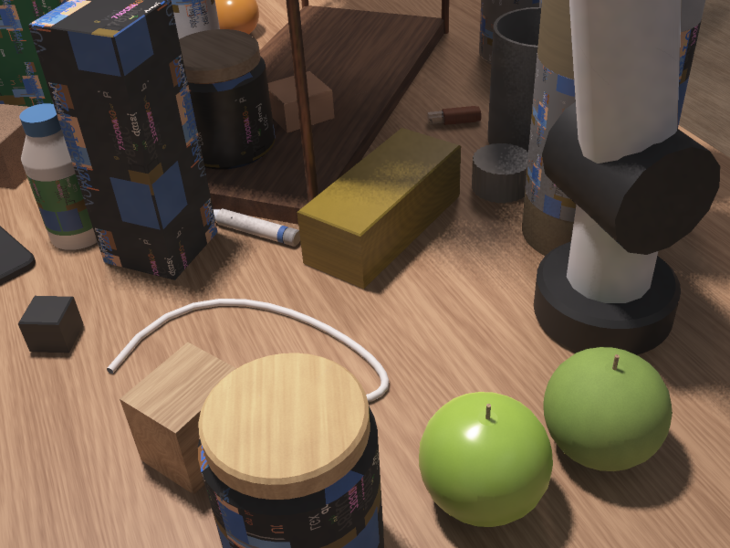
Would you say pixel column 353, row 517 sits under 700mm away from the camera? yes
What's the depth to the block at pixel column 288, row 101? 781mm.
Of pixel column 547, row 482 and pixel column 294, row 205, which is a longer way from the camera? Pixel column 294, row 205 is farther.
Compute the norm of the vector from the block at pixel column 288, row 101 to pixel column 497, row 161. My estimate is 206mm.
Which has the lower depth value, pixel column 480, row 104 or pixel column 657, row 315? It's pixel column 657, row 315.
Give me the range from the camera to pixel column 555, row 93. Pixel column 555, row 93 sits about 579mm away.
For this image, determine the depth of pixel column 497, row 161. Roughly 721mm.
